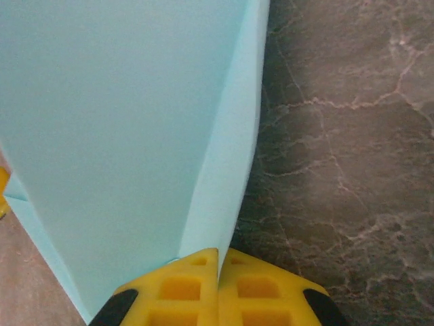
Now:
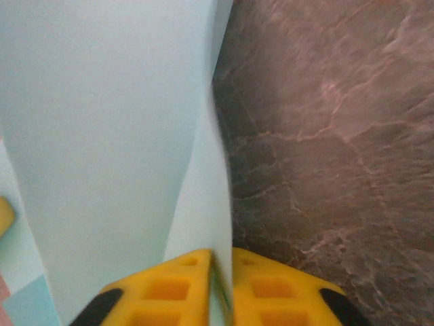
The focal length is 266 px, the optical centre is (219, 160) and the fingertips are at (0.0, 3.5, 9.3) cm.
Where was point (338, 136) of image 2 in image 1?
[406, 102]
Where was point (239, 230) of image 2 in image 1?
[272, 210]
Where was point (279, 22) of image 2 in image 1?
out of view
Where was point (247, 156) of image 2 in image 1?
[288, 127]
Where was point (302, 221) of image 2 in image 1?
[350, 202]
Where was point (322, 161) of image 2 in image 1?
[382, 133]
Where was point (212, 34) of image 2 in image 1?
out of view
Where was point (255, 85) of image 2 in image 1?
[303, 44]
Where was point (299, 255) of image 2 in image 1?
[344, 240]
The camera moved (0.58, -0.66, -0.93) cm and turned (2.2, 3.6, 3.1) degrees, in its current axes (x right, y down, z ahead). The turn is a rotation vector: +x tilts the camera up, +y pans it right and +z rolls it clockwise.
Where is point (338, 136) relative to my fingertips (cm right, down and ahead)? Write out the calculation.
Same point in image 1: (406, 102)
Lens distortion: small
Without the rotation = (406, 102) rotated by (-2.2, -3.6, -3.1) degrees = (378, 106)
Shift in x = 378 − 338 = 40 px
Pixels from centre = 378 − 219 = 159 px
Depth = (focal length × move right − pixels from centre × move ahead) ÷ shift = (266 × 0.58 − 159 × (-0.93)) ÷ 40 = (154.28 − (-147.87)) ÷ 40 = 302.15 ÷ 40 = 7.6 cm
Right of the camera = (x − centre x) × depth ÷ focal length = (338 − 219) × 7.6 ÷ 266 = 3.4 cm
Down from the camera = (y − centre y) × depth ÷ focal length = (136 − 160) × 7.6 ÷ 266 = -0.7 cm
Offset = (right, down, depth) − fingertips = (3.4, -0.7, 7.6) − (0.0, 3.5, 9.3) = (3.4, -4.2, -1.7) cm
Between the fingers? no
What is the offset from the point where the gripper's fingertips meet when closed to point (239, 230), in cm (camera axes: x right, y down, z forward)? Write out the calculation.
Same point in image 1: (272, 210)
Lens distortion: small
Without the rotation = (272, 210) rotated by (-2.2, -3.6, -3.1) degrees = (258, 218)
Shift in x = 258 − 239 = 19 px
Pixels from centre = 258 − 219 = 39 px
Depth = (focal length × move right − pixels from centre × move ahead) ÷ shift = (266 × 0.58 − 39 × (-0.93)) ÷ 19 = (154.28 − (-36.27)) ÷ 19 = 190.55 ÷ 19 = 10.0 cm
Right of the camera = (x − centre x) × depth ÷ focal length = (239 − 219) × 10.0 ÷ 266 = 0.8 cm
Down from the camera = (y − centre y) × depth ÷ focal length = (230 − 160) × 10.0 ÷ 266 = 2.6 cm
Offset = (right, down, depth) − fingertips = (0.8, 2.6, 10.0) − (0.0, 3.5, 9.3) = (0.8, -0.9, 0.7) cm
Between the fingers? maybe
